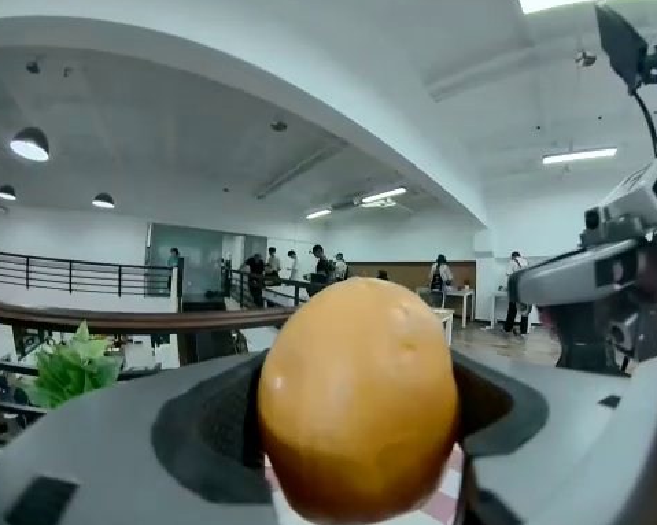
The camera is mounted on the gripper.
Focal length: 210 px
Let me know how far beyond the spot at pixel [350, 102] the spot at pixel [200, 158] sits along the viewing direction.
295cm.

Let me know how far beyond the spot at pixel [177, 159] the spot at pixel [181, 302] sits along the viewing direction.
109cm.

Let me know how far beyond the spot at pixel [184, 119] the spot at pixel [243, 347] sits along the viewing direction.
184cm.

Give me the range from the camera to the spot at pixel [467, 156].
285cm.

